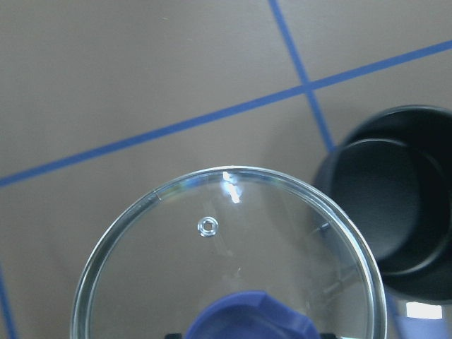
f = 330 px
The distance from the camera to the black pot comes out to 36 cm.
